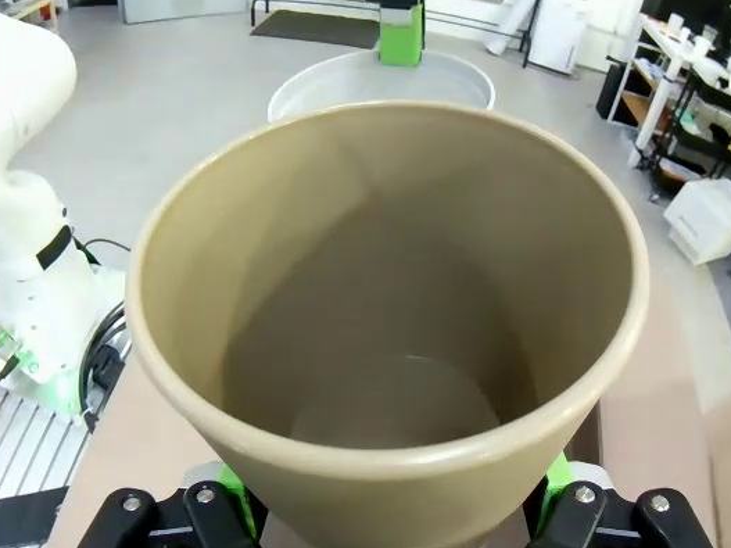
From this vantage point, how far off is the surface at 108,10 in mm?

Maybe 3737 millimeters.

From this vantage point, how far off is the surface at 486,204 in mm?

Maybe 120 millimeters.

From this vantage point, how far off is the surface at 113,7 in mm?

Maybe 3782 millimeters.

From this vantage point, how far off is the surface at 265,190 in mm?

Maybe 116 millimeters.

